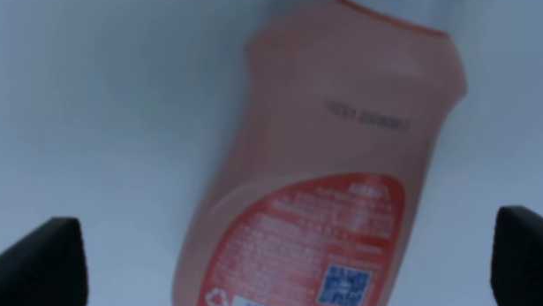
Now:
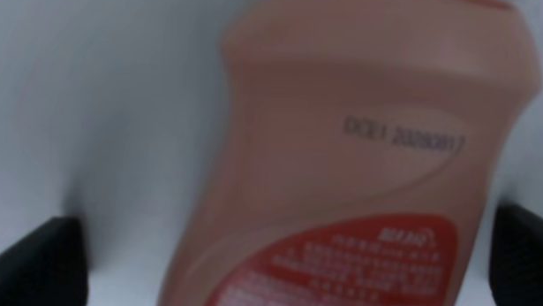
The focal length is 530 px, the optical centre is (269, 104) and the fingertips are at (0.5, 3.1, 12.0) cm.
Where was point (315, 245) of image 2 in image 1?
[304, 193]
